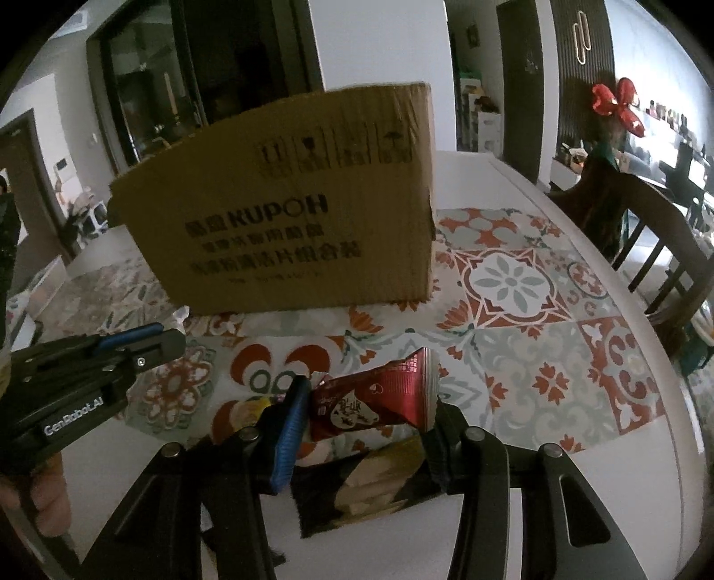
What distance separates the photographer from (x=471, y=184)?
0.36 metres

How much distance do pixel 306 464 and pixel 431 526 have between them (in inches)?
2.93

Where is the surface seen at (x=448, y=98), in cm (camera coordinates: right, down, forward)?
(40.3, -96.7, 95.9)

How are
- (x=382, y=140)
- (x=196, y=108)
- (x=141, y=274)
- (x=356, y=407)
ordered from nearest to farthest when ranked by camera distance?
(x=356, y=407), (x=382, y=140), (x=141, y=274), (x=196, y=108)

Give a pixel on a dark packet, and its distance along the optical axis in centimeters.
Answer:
[379,486], 10.8 centimeters

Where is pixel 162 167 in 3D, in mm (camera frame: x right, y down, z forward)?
(-124, -87, 122)

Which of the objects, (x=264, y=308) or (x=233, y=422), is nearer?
(x=233, y=422)

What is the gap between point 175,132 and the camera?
1139 mm

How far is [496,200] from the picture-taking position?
1.038 ft

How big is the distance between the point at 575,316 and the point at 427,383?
0.17 metres

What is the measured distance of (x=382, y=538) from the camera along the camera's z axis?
98mm

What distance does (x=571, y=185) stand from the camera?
4.817 ft

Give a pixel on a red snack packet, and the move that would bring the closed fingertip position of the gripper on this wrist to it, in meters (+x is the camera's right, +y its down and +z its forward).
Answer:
(375,399), offset (0.004, -0.004, -0.036)

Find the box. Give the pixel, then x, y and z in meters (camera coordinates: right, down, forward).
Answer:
[304,214], at (-0.033, -0.054, 0.152)

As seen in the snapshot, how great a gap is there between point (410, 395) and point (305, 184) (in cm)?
11.8

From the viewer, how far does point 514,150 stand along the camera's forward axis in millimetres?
2363

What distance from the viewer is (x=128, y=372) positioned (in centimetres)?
9.6

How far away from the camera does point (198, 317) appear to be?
22.9 centimetres

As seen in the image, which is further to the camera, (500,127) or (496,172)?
(500,127)

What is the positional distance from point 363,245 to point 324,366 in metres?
0.08
